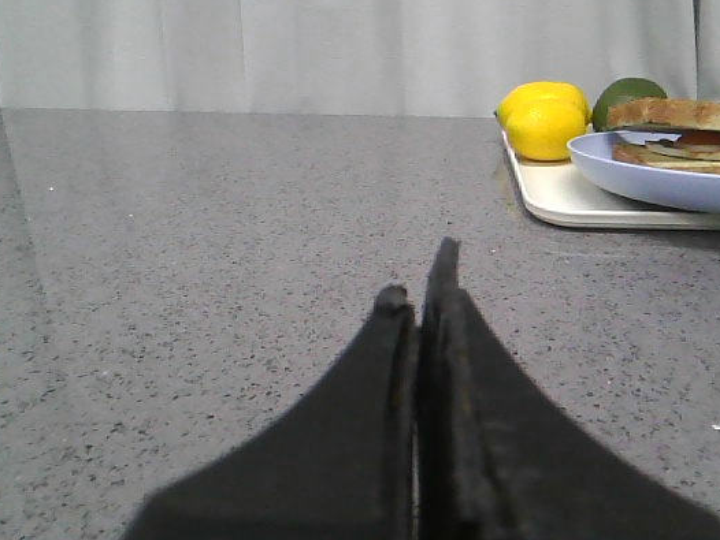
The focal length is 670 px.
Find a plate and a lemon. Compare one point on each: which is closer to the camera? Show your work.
Plate: pixel (693, 192), depth ≈ 41.2 cm
Lemon: pixel (541, 127), depth ≈ 57.7 cm
Depths: 41.2 < 57.7
Closer: plate
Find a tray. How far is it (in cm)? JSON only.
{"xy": [559, 196], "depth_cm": 51.5}
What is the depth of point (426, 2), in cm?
75.1
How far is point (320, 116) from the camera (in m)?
0.78
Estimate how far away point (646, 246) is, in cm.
42.7
